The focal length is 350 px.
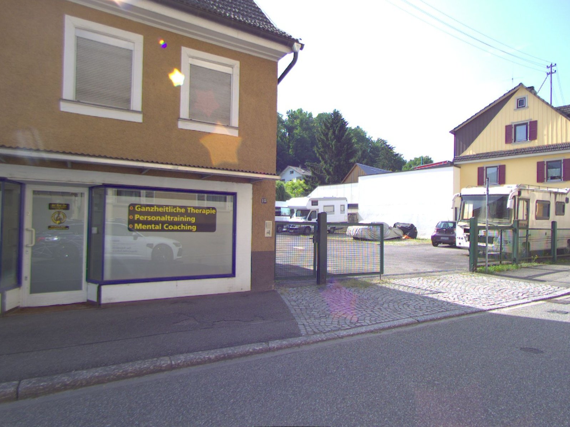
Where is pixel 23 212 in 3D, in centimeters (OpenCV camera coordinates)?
(-444, -2, 606)

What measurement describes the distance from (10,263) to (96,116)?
2763 millimetres

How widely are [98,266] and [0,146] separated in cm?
229

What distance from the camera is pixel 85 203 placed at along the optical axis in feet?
21.3

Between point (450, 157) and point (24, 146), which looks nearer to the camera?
point (24, 146)

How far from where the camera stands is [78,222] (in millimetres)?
6495

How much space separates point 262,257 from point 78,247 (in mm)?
3540

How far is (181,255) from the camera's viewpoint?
6945 mm

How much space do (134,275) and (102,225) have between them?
3.42 ft

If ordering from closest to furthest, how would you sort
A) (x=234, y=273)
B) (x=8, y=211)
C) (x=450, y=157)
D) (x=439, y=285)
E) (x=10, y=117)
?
(x=10, y=117)
(x=8, y=211)
(x=234, y=273)
(x=439, y=285)
(x=450, y=157)

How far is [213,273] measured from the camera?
7.19 meters

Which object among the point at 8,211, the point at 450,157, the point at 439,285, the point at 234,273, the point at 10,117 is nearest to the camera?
the point at 10,117

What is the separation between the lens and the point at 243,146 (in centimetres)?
756

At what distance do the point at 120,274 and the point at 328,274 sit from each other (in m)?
5.01

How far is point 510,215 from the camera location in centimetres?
1417

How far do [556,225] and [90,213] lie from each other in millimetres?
19242

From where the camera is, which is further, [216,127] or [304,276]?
[304,276]

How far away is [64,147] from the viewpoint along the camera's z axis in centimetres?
591

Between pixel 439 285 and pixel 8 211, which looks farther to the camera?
pixel 439 285

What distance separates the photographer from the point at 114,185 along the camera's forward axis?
629cm

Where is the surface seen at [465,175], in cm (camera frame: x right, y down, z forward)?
(1334, -268, 2568)

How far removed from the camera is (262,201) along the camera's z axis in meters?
7.79

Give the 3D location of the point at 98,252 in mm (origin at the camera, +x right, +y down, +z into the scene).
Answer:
(-3233, 643, 6148)
